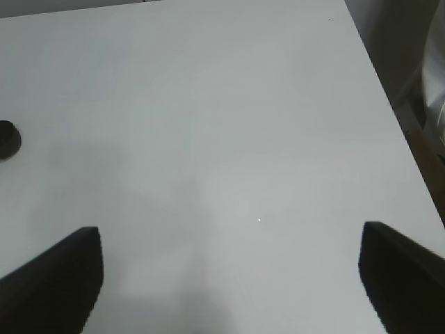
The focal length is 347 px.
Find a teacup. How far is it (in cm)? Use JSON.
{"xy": [6, 139], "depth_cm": 46.2}
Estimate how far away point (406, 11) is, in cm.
79.6
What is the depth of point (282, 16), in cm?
59.9
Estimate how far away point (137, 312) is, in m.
0.366
